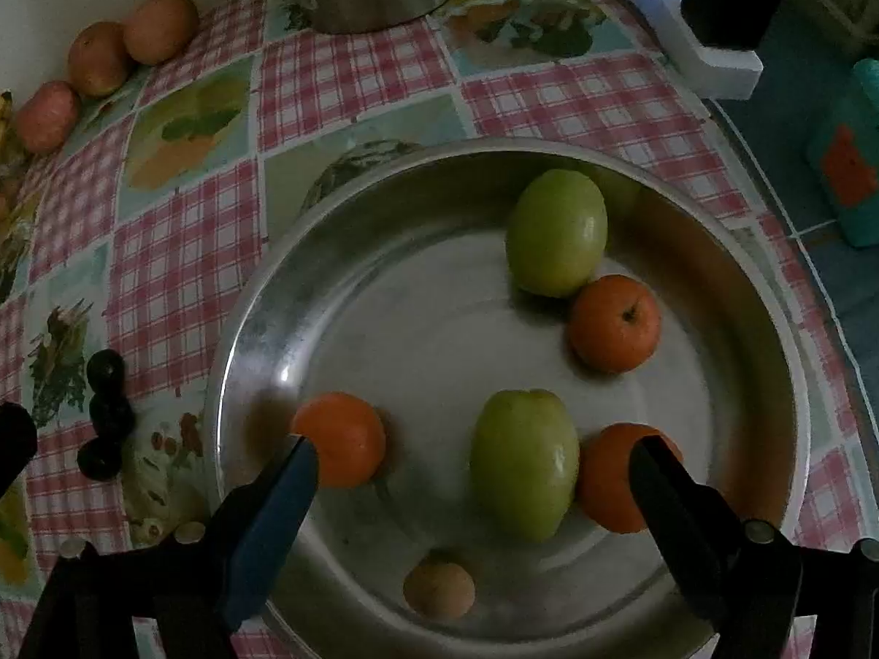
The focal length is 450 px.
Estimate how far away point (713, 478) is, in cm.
15.6
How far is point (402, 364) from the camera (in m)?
0.187
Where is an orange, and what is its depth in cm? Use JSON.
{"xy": [344, 430], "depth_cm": 15.2}
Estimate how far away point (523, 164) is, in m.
0.180
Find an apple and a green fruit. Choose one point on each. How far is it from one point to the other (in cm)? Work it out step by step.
Apple: at (555, 239), depth ≈ 16.0 cm
Green fruit: at (523, 463), depth ≈ 13.7 cm
Gap across the image ≈ 7.6 cm
Depth gap = 16.0 − 13.7 = 2.3 cm
Distance = √(gap across the image² + depth gap²) = √(7.6² + 2.3²) = 7.9 cm
